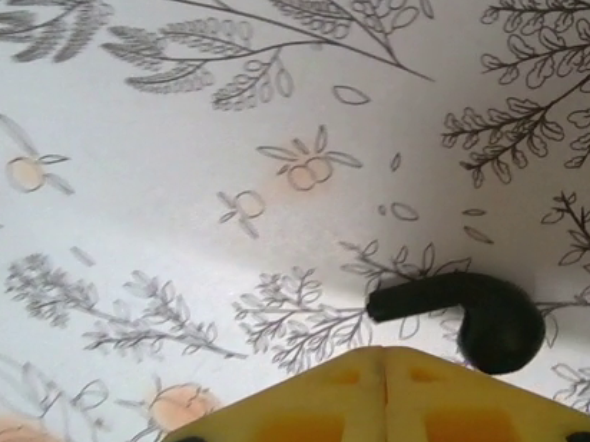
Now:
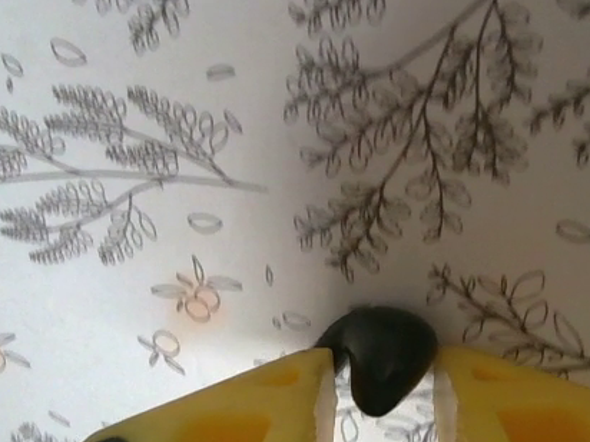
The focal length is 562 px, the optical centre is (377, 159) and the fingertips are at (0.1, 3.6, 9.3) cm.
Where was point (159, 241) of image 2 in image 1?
[291, 100]
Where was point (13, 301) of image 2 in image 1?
[83, 121]
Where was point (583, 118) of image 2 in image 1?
out of view
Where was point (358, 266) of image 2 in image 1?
[491, 174]
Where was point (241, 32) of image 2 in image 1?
out of view
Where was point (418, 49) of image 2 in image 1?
out of view
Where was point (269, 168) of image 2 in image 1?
[444, 61]
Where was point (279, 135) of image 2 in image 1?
[469, 33]
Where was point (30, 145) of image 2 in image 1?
out of view
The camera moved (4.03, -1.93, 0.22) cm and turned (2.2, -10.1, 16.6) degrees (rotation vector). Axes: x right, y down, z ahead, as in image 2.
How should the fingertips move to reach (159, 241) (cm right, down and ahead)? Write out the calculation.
Match in image 1: (291, 100)
Lens distortion: small
Corrected for the turn = (291, 100) rotated by (-2.2, 10.1, -16.6) degrees = (380, 135)
Shift in x = 380 − 159 = 221 px
Pixels from centre = 380 − 377 = 3 px
Depth = (focal length × move right − pixels from centre × move ahead) / shift = (562 × 4.03 − 3 × 0.22) / 221 = (2264.86 − 0.66) / 221 = 2264.2 / 221 = 10.2 cm
Right of the camera = (x − centre x) × depth / focal length = (159 − 377) × 10.2 / 562 = -4.0 cm
Down from the camera = (y − centre y) × depth / focal length = (241 − 159) × 10.2 / 562 = 1.5 cm
Offset = (right, down, depth) − fingertips = (-4.0, 1.5, 10.2) − (0.1, 3.6, 9.3) = (-4.1, -2.1, 0.9) cm
Between the fingers? no
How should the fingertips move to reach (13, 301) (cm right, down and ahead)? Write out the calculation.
Match in image 1: (83, 121)
Lens distortion: small
Corrected for the turn = (83, 121) rotated by (-2.2, 10.1, -16.6) degrees = (203, 210)
Shift in x = 203 − 13 = 190 px
Pixels from centre = 203 − 377 = -174 px
Depth = (focal length × move right − pixels from centre × move ahead) / shift = (562 × 4.03 − (-174) × 0.22) / 190 = (2264.86 − (-38.28)) / 190 = 2303.14 / 190 = 12.1 cm
Right of the camera ≈ -8.0 cm
Down from the camera ≈ 3.1 cm
Offset = (right, down, depth) − fingertips = (-8.0, 3.1, 12.1) − (0.1, 3.6, 9.3) = (-8.1, -0.5, 2.8) cm
Between the fingers? no
